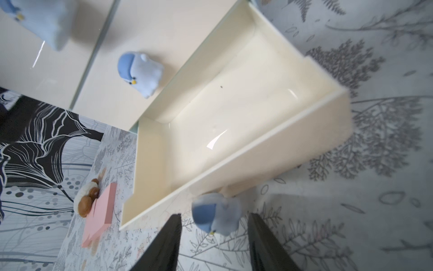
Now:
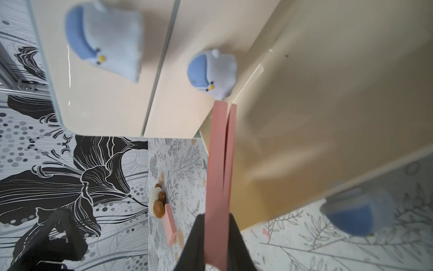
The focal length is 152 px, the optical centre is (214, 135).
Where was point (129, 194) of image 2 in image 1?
[60, 185]
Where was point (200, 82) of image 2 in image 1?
[124, 74]
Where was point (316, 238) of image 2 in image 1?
[200, 244]
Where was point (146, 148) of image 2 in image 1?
[99, 139]
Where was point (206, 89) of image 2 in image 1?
[130, 82]
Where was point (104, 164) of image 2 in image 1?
[41, 142]
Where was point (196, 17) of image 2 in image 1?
[132, 25]
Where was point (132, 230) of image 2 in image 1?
[47, 228]
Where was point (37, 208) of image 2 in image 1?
out of view
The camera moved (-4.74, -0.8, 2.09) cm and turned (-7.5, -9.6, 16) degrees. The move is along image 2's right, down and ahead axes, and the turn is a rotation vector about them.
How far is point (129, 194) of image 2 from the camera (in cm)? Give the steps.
Same point in image 1: (60, 185)
Lens distortion: small
Corrected for the turn = (60, 185) rotated by (7.5, 9.6, -16) degrees = (123, 189)
Parallax in x = 123 − 129 = -6 px, too small to triangulate
Estimated depth ≈ 65.3 cm
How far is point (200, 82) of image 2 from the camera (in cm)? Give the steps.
Same point in image 1: (124, 74)
Lens distortion: small, but non-square pixels can throw off triangulation
Estimated depth ≈ 9.2 cm
